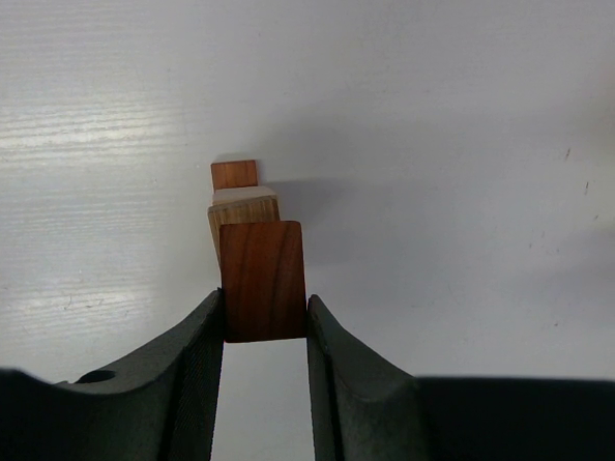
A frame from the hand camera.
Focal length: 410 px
How far must the fingertips go to be at the reddish-brown block at column 261, row 265? A rough figure will do.
Answer:
13 millimetres
